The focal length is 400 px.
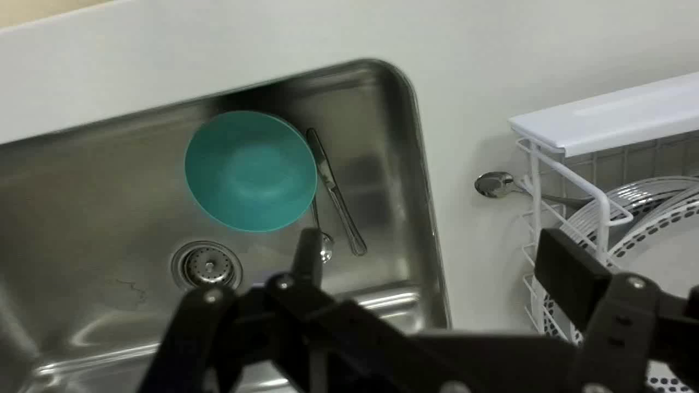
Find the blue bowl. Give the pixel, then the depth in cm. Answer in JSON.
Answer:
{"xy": [251, 172], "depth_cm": 59.2}

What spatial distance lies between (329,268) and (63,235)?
1.374ft

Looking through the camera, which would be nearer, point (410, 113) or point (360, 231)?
point (410, 113)

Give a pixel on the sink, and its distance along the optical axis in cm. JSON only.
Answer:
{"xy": [98, 219], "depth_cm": 61.8}

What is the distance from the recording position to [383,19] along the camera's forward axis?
386mm

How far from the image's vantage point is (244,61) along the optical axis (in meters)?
0.395

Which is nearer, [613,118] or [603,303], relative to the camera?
[603,303]

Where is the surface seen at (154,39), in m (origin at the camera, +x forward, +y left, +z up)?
(0.385, 0.190, 0.153)

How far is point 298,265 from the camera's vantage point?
0.416 ft

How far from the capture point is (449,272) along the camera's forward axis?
0.503m

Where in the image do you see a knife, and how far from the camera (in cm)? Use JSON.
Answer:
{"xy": [337, 194], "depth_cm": 61.0}

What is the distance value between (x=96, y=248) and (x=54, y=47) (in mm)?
359

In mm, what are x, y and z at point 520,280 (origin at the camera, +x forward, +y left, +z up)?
(508, -212, -105)

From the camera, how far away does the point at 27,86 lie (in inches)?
15.87

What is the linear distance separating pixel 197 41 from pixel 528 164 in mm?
365

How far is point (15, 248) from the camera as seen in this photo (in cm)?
63.2

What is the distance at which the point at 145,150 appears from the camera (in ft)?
1.890

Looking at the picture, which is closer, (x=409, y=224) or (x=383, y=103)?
(x=383, y=103)

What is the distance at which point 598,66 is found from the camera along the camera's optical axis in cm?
40.4

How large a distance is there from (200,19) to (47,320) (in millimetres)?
628
